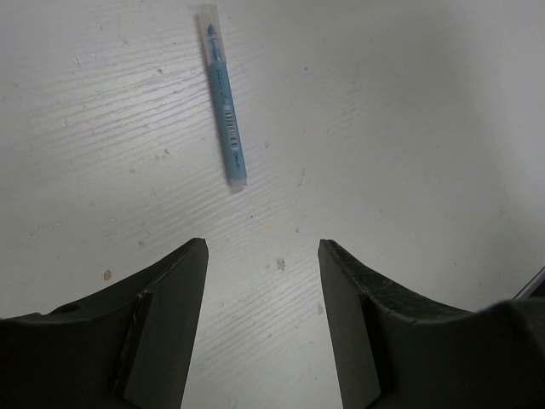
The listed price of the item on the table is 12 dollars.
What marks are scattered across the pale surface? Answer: Small dark specks and spots are scattered across the surface.
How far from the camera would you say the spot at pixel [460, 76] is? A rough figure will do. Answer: ~0.33 m.
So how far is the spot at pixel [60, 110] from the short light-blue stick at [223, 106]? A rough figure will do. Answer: ~0.09 m.
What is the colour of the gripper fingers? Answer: The gripper fingers are black.
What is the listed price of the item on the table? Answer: 12 dollars
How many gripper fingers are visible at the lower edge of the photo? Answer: Two gripper fingers are visible.
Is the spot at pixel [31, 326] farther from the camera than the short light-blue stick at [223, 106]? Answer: Nope.
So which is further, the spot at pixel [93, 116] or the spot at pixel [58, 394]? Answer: The spot at pixel [93, 116].
